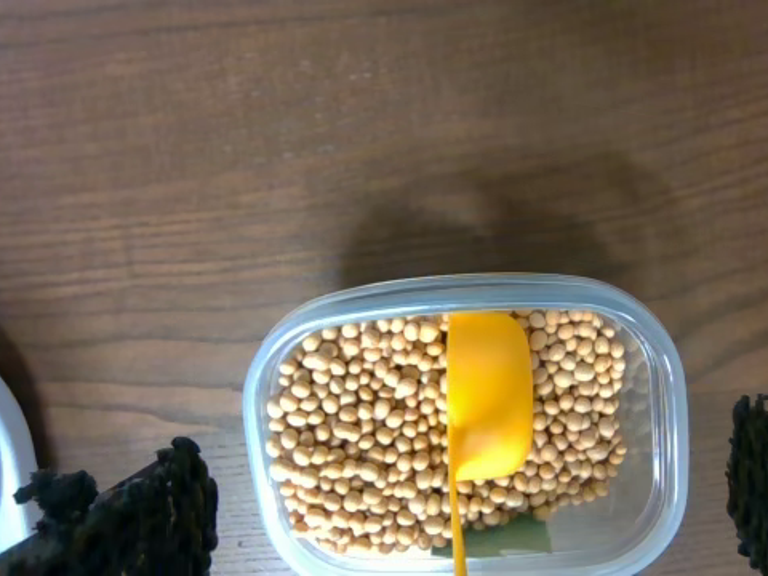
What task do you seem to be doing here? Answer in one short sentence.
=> I seem to be scooping or stirring beans in a plastic container.
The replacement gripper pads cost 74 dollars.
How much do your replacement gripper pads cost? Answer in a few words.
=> 74 dollars
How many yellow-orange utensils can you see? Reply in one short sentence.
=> I can see one yellow-orange utensil.
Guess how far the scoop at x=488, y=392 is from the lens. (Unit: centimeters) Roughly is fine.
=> Roughly 20 cm
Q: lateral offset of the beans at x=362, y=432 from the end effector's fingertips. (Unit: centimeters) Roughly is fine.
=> Left by 3 cm
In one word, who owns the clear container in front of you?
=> Unknown
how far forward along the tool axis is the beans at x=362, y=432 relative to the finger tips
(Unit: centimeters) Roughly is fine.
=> Roughly 9 cm
